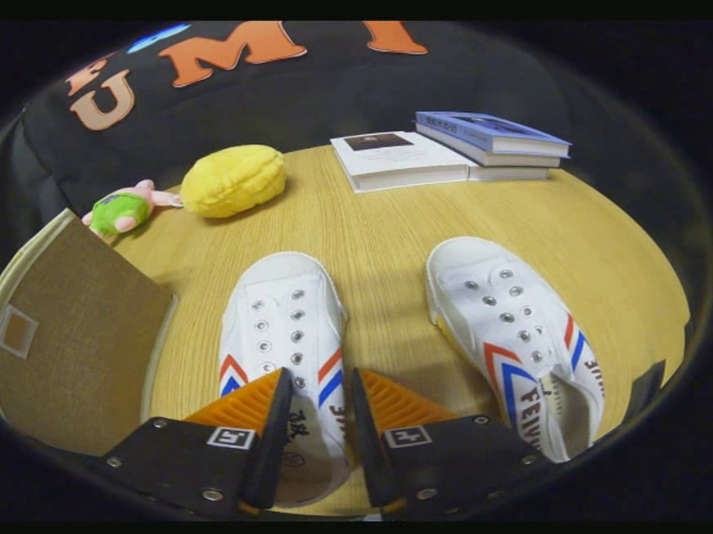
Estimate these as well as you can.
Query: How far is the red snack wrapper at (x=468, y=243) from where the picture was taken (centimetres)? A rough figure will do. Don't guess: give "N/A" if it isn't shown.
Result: N/A
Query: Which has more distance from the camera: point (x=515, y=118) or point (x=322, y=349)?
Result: Point (x=515, y=118)
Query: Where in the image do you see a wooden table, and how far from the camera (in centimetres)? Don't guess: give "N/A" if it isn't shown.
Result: (x=380, y=222), 27 cm
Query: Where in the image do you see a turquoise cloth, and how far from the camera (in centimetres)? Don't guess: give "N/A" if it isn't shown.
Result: N/A
